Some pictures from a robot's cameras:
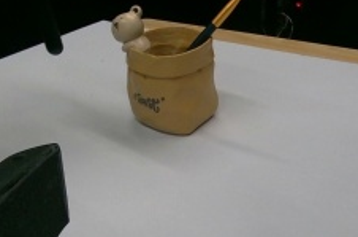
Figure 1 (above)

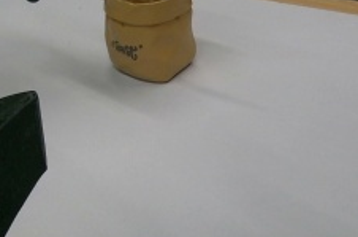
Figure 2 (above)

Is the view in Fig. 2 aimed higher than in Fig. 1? no
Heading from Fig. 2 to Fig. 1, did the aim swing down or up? up
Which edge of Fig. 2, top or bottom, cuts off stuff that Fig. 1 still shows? top
